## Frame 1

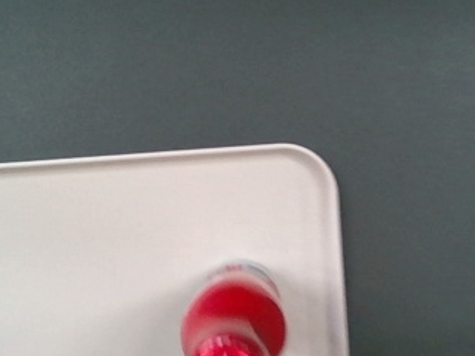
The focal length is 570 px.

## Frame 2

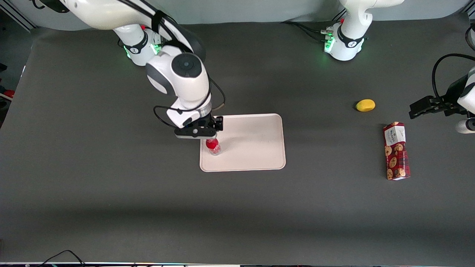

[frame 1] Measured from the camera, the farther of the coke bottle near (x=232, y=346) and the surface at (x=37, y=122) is the surface at (x=37, y=122).
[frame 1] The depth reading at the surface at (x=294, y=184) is 375 millimeters.
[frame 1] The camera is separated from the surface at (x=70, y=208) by 374 millimeters.
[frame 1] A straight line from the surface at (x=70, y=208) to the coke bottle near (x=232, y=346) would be 188 millimeters long.
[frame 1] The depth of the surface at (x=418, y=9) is 386 millimeters.
